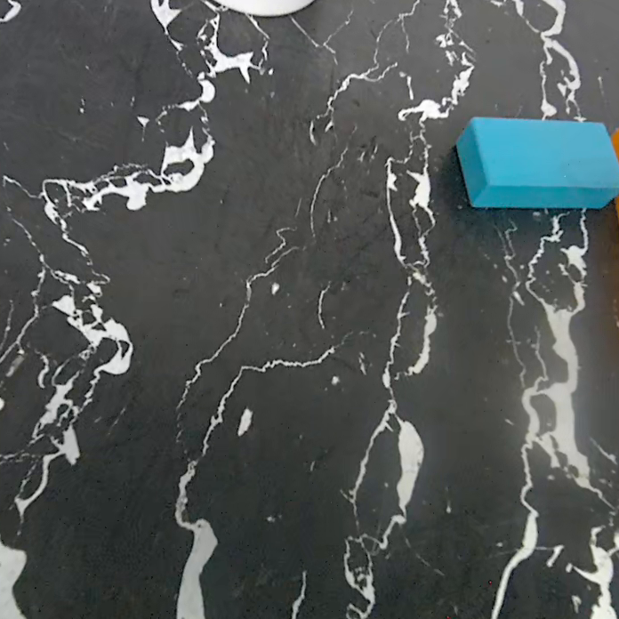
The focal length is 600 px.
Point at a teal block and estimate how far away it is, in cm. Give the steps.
Location: (537, 164)
Endpoints: (540, 208), (541, 120)
Apparent size = √((541 − 540)² + (208 − 120)²) = 88 px
True size ≈ 3.3 cm
Depth = focal length × true size / apparent size = 600 × 3.3 / 88 = 22.5 cm
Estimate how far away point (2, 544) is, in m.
0.164
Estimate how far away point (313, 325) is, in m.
0.203
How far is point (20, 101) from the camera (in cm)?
21.5
